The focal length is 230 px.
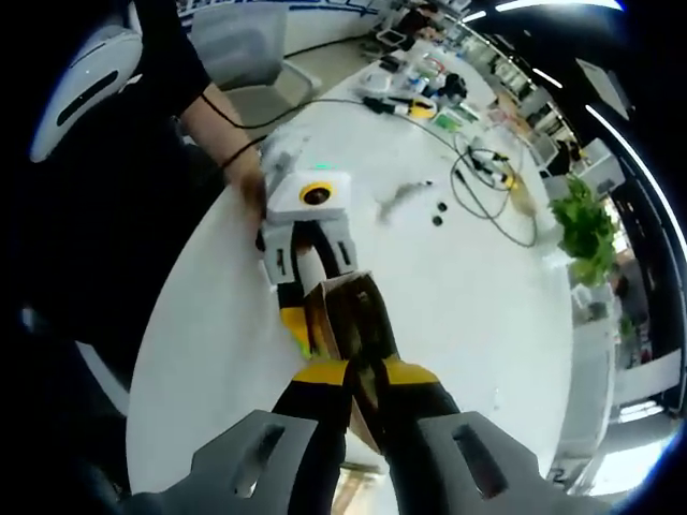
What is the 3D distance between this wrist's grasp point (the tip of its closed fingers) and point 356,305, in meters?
0.031

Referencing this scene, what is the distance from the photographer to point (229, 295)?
24.1cm

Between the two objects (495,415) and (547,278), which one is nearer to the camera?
(495,415)

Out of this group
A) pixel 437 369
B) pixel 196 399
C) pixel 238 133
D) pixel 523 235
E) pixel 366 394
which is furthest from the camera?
pixel 523 235

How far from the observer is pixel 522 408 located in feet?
1.197

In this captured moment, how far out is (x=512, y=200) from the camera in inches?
25.58

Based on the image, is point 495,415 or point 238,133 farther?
point 495,415

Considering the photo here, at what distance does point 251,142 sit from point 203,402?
1.119 ft

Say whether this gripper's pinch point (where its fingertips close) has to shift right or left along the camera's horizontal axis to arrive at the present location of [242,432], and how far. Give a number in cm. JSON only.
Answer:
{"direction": "left", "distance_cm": 4.7}

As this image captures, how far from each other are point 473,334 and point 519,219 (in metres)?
0.488

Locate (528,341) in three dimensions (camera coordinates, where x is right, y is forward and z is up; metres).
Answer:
(0.433, 0.444, -0.219)

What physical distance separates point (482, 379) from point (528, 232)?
0.555 meters

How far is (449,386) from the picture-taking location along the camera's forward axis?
1.035 feet

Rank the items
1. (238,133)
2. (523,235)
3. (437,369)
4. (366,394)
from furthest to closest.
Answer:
(523,235) → (437,369) → (238,133) → (366,394)

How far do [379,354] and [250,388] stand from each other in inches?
7.71

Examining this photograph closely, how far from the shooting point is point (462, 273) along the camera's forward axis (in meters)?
0.412

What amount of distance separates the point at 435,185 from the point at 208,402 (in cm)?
48.7

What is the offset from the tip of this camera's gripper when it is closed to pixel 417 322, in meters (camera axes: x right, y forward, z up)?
(0.074, 0.206, -0.045)

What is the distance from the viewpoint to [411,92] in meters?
0.536

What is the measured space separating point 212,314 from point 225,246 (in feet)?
0.296

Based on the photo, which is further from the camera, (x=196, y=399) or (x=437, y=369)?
(x=437, y=369)

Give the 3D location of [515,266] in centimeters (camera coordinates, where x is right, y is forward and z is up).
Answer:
(41.6, 51.5, -2.5)

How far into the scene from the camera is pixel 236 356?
0.220 m

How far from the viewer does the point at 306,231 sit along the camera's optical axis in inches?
8.87

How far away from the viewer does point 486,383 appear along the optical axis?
0.347 m

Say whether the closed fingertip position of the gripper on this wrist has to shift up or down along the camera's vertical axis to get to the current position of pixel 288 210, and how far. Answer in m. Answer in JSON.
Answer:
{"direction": "up", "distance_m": 0.096}

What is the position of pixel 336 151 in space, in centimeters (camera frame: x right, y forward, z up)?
(-4.7, 39.4, 19.8)
